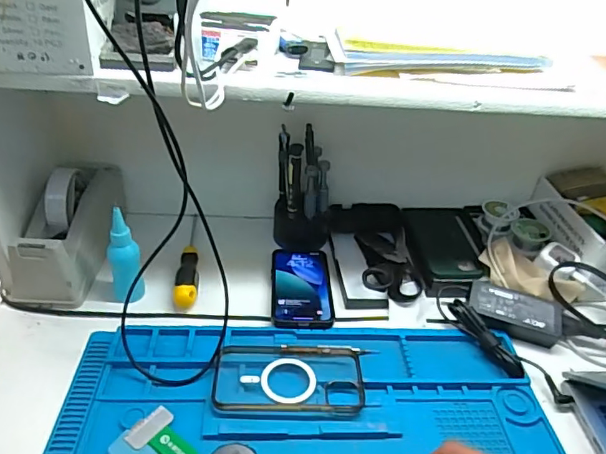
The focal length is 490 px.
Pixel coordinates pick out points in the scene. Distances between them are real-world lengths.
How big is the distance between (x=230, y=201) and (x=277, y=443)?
420mm

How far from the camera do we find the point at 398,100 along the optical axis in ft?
1.602

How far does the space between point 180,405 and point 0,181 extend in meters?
0.320

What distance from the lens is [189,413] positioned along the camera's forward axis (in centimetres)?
47.5

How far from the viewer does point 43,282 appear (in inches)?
21.99

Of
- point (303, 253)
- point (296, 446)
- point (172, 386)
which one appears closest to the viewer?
point (296, 446)

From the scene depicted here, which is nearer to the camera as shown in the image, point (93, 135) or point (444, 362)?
point (444, 362)

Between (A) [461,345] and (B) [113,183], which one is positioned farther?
(B) [113,183]

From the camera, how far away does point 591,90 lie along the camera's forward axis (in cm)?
52.6

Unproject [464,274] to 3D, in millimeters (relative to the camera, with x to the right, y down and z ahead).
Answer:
(214, 63, 656)

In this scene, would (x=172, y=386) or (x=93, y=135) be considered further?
(x=93, y=135)

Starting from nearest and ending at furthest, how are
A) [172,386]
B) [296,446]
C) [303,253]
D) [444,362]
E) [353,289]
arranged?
[296,446] < [172,386] < [444,362] < [353,289] < [303,253]

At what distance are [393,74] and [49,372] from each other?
0.474m

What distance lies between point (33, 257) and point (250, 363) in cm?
26.6

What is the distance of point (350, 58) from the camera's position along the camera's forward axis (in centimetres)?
50.2

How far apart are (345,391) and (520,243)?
0.377 m

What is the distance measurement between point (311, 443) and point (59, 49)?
0.428m

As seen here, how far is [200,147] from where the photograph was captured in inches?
28.86

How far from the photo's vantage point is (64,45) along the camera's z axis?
44.2cm

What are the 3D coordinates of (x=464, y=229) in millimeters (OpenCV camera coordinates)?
(243, 4, 742)

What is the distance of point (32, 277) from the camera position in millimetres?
561

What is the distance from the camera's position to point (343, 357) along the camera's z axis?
0.540 metres

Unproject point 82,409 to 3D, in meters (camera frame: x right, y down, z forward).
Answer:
(-0.212, 0.176, 0.475)
